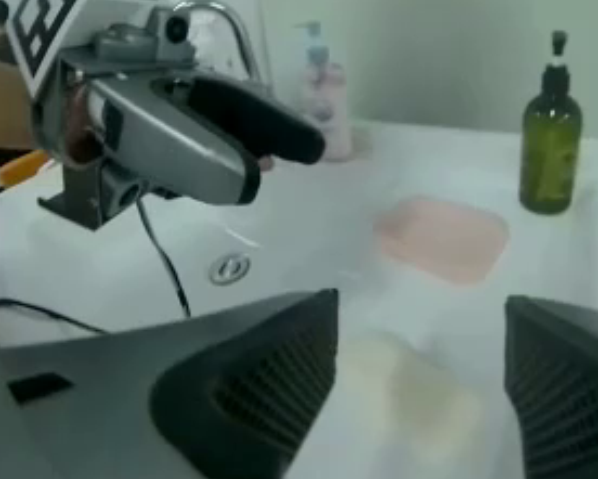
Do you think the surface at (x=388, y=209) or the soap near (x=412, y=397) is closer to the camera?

the soap near (x=412, y=397)

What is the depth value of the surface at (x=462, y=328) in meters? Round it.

0.22 m

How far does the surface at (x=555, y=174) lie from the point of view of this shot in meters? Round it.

0.24 m

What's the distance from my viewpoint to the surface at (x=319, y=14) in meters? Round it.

0.59 m

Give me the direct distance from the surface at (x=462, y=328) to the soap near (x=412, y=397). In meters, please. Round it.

0.06 m

